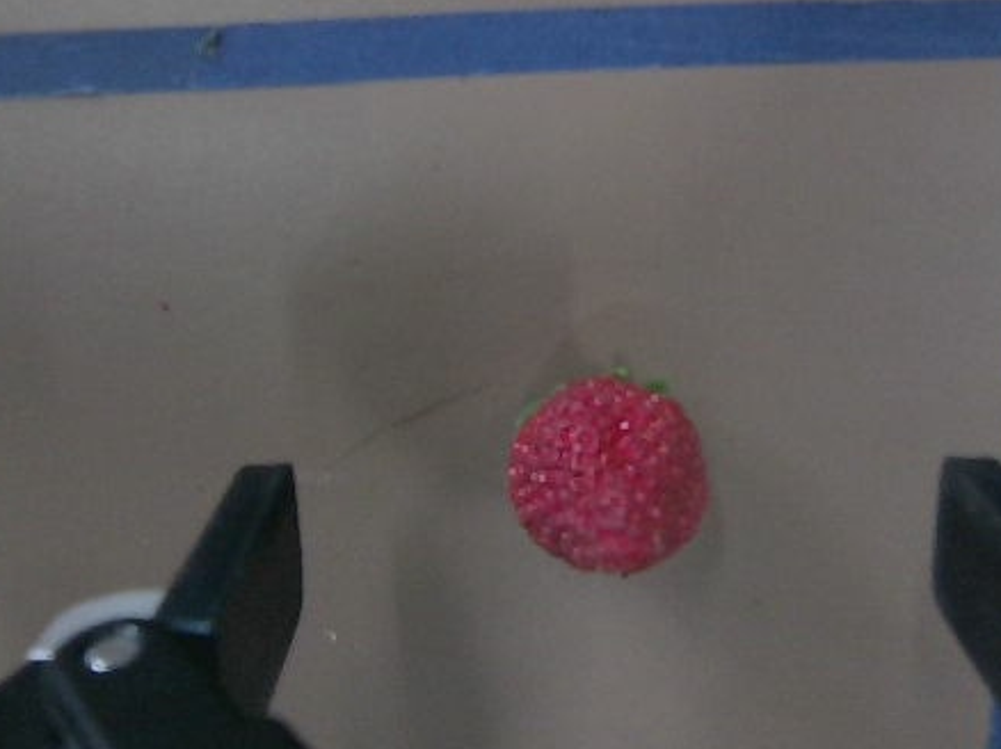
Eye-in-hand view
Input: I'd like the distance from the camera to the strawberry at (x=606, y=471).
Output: 6.5 inches
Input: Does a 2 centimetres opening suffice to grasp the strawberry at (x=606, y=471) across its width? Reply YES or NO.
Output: NO
